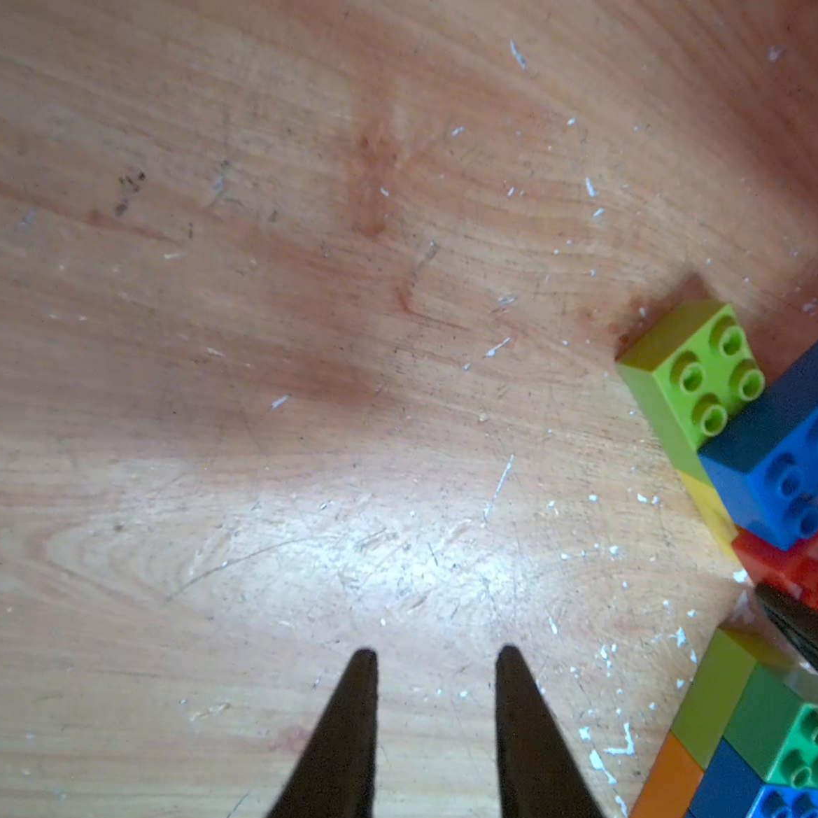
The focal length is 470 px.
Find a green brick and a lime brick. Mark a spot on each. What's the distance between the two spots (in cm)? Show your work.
Green brick: at (794, 732), depth ≈ 16.5 cm
Lime brick: at (733, 654), depth ≈ 19.0 cm
Gap across the image ≈ 1.5 cm
Depth gap = 19.0 − 16.5 = 2.5 cm
Distance = √(gap across the image² + depth gap²) = √(1.5² + 2.5²) = 2.9 cm
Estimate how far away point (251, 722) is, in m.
0.15
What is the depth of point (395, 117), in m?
0.12
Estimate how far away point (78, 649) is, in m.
0.13
